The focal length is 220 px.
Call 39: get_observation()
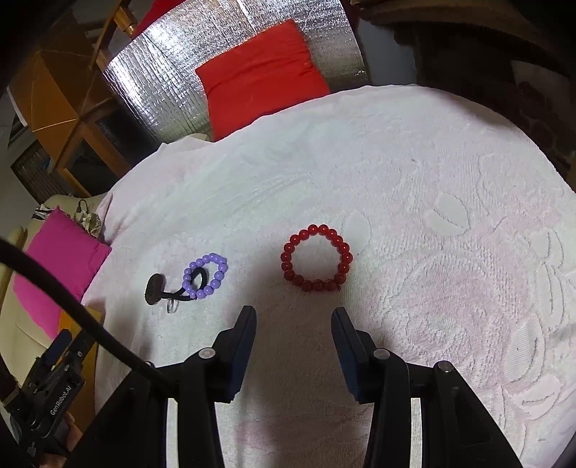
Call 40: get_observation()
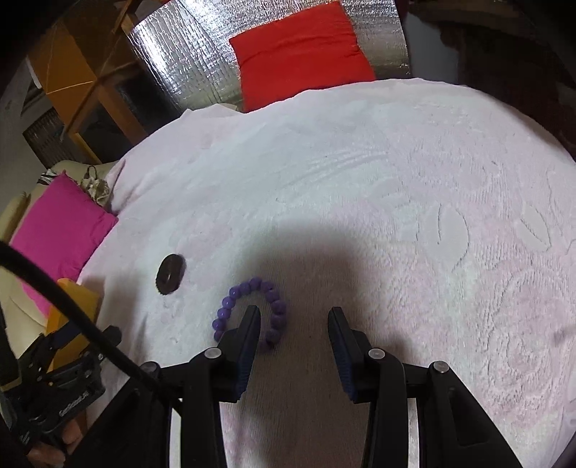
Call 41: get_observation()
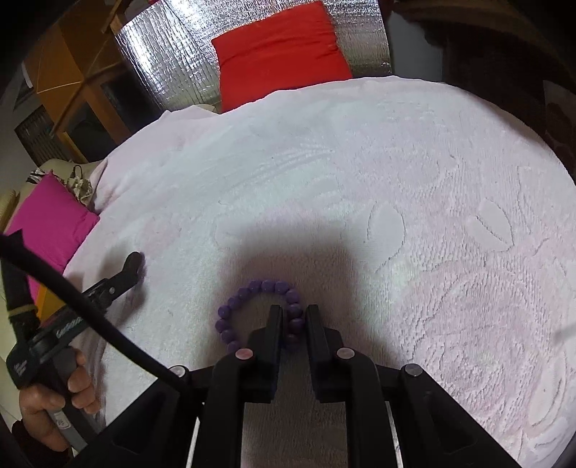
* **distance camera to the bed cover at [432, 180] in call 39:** 0.19 metres
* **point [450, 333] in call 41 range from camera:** 0.09 metres
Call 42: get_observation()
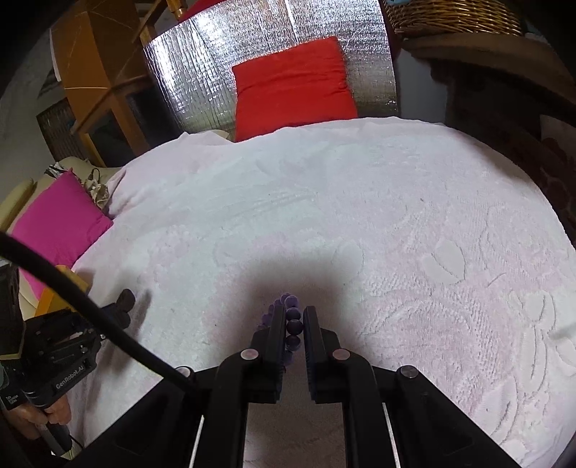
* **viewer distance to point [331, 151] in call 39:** 0.27 metres
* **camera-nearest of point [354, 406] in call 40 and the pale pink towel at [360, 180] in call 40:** point [354, 406] in call 40
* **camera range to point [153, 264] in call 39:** 0.30 metres
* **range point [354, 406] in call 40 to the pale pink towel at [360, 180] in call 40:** 0.17 metres
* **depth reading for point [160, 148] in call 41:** 0.43 metres
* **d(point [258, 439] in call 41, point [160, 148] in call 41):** 0.58 metres
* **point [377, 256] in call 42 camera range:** 0.18 metres
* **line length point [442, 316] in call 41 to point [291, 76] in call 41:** 0.65 metres
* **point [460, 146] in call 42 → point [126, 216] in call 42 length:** 0.78 metres
